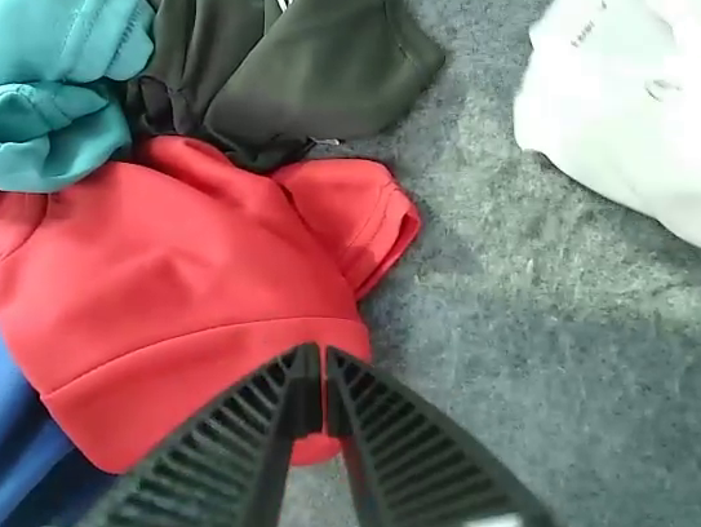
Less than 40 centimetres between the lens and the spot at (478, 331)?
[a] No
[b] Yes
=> b
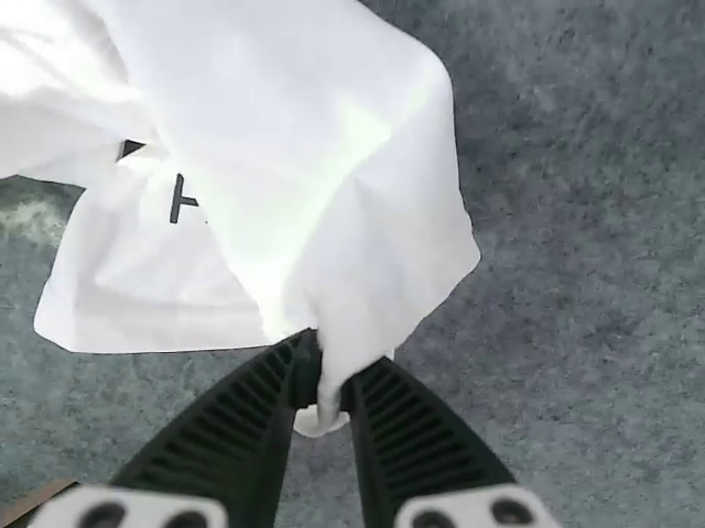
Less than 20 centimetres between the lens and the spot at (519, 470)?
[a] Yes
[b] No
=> b
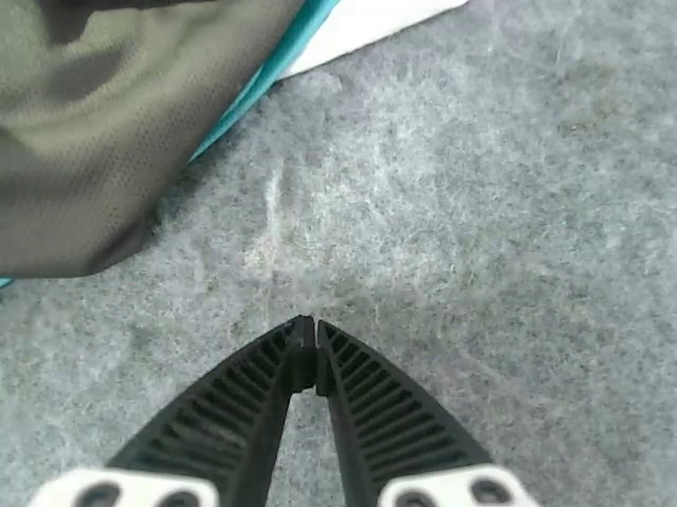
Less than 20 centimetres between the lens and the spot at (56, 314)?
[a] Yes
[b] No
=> a
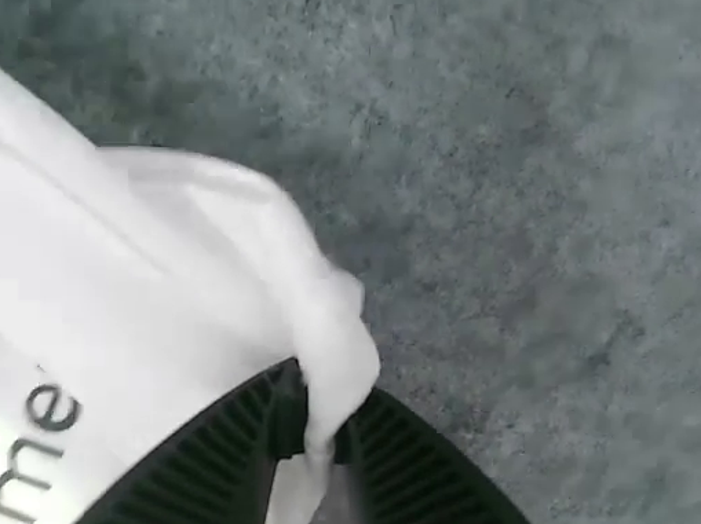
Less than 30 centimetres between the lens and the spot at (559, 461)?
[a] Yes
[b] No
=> a
